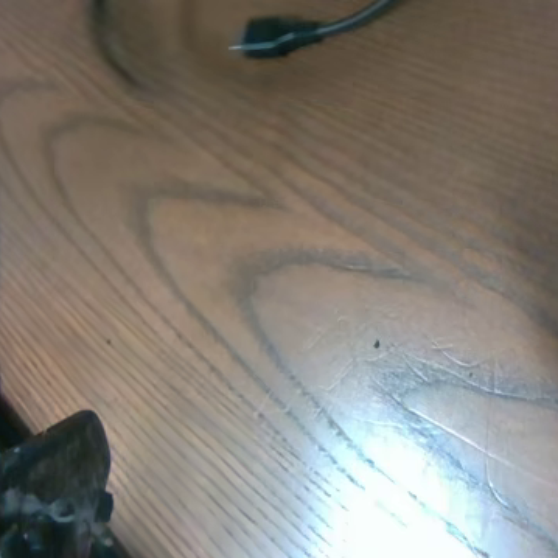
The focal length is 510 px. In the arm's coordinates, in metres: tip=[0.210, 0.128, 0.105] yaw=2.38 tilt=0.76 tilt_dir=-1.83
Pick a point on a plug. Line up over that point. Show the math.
Plug: at (275, 36)
Where the gripper would land: (471, 425)
Offset right in the image ≈ -0.094 m
Offset up in the image ≈ 0.200 m
Image right, in the arm's axes = (cos(yaw), sin(yaw)) = (cos(2.38), sin(2.38)) = (-0.724, 0.690)
Image up, in the arm's axes = (-sin(yaw), cos(yaw)) = (-0.690, -0.724)
Move = offset right × image right + offset up × image up = -0.094 × (-0.724, 0.690) + 0.200 × (-0.690, -0.724) = (-0.070, -0.210) m
Goal = tip + move = (0.210, 0.128) + (-0.070, -0.210) = (0.140, -0.082) m
Length of the move = √((-0.070)² + (-0.210)²) = 0.221 m
Lined up already (within 0.02 m)? 0.221 ≥ 0.02, so no
